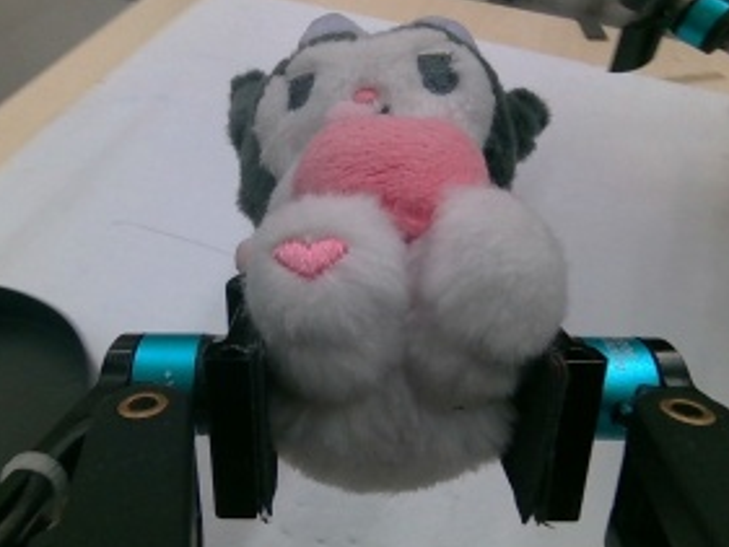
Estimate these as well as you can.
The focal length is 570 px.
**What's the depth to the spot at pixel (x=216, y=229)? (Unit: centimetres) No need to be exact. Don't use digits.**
Thirty-six centimetres

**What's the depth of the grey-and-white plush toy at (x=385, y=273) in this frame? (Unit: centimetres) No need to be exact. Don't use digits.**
Eight centimetres

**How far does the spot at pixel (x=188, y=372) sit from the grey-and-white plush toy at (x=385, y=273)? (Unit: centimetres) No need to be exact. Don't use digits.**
Three centimetres

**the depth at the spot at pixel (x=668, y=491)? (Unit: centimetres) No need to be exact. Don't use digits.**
Six centimetres

